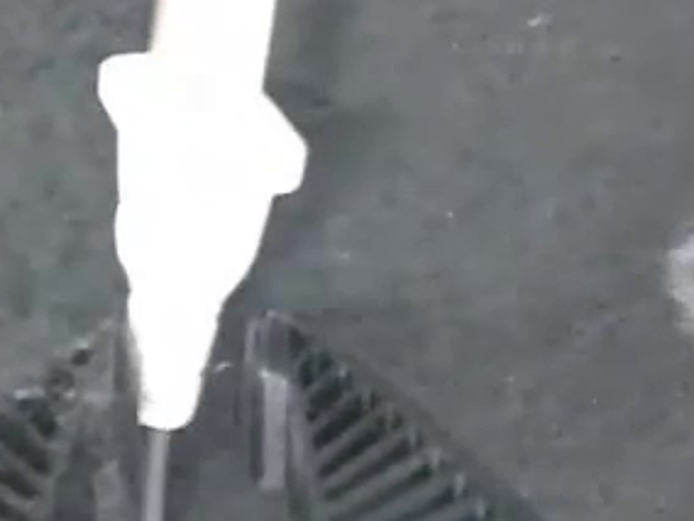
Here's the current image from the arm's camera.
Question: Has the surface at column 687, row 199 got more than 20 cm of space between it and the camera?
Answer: no

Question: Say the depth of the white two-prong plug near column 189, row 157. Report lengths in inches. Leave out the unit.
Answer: 4.3

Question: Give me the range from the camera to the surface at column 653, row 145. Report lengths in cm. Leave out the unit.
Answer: 12.6

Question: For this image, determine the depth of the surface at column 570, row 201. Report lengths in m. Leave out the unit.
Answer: 0.128

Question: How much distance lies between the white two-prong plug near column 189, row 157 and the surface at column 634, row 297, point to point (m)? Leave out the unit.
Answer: 0.057

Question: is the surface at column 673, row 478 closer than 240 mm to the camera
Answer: yes

